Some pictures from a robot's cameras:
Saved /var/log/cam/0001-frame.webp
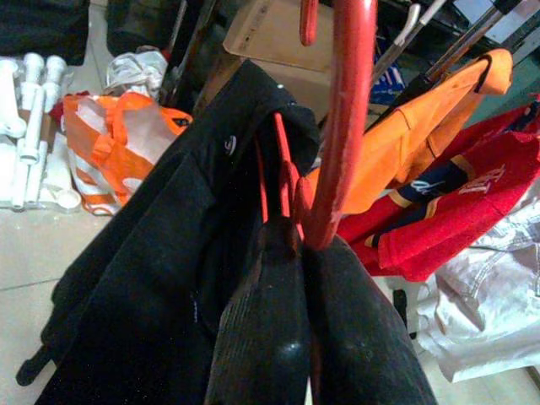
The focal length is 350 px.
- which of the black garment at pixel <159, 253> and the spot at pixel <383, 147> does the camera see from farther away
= spot at pixel <383, 147>
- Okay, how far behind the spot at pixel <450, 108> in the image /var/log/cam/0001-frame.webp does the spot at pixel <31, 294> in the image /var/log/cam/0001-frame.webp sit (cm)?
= 28
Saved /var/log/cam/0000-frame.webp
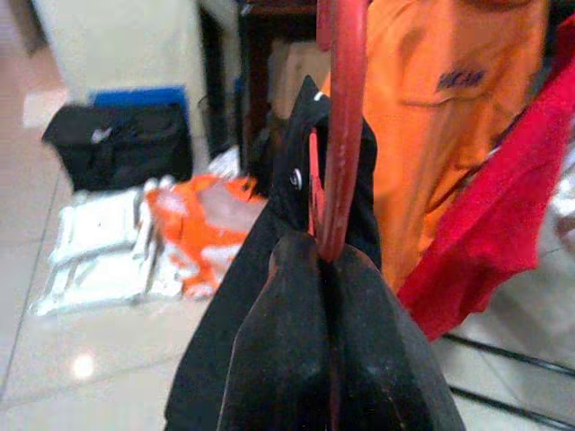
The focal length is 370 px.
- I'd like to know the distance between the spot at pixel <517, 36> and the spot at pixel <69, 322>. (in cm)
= 110
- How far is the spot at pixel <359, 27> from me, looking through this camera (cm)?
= 6
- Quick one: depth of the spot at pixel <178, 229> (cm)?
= 82
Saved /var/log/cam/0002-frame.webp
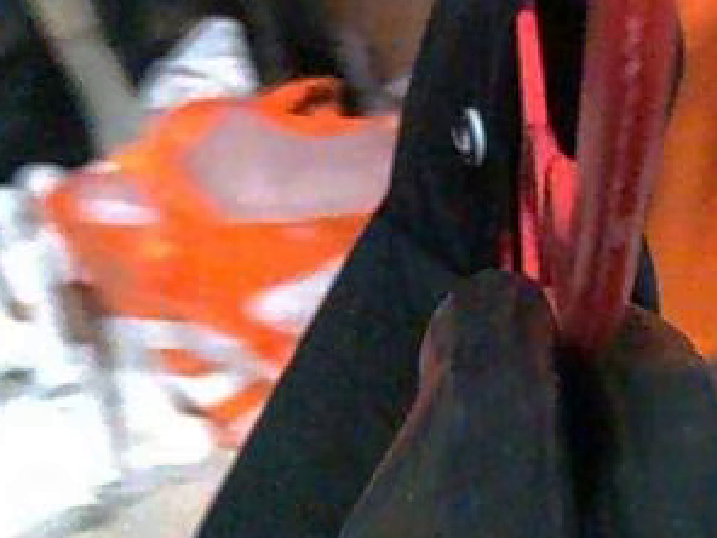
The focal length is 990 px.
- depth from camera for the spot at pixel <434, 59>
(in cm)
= 15
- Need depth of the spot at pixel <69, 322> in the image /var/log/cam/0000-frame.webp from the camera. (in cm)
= 91
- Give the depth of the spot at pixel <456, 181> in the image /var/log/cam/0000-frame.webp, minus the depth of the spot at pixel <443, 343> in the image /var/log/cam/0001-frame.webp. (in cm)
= -12
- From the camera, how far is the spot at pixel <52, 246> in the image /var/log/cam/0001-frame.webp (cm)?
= 79
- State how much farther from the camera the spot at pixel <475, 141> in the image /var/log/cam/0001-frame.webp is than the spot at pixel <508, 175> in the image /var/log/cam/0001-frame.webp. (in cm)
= 16
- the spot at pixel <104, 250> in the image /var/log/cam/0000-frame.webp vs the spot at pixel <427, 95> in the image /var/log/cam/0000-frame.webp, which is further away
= spot at pixel <104, 250> in the image /var/log/cam/0000-frame.webp
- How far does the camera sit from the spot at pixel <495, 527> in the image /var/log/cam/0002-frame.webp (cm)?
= 6
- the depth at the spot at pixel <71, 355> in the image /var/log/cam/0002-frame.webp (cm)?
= 99
